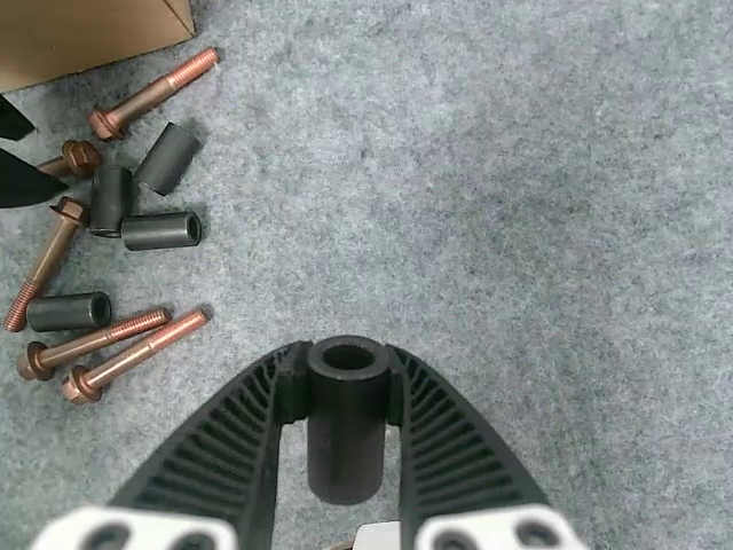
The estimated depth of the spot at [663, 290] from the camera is 242 mm.
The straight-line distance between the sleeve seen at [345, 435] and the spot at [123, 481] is 187 mm.
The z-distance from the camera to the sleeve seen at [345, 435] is 124 mm.
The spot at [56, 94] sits 283 mm from the camera.
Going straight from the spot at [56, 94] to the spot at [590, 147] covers 280 mm.
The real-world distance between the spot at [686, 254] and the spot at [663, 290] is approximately 20 mm.
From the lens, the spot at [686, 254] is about 243 mm away.
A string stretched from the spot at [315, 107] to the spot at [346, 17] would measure 51 mm.
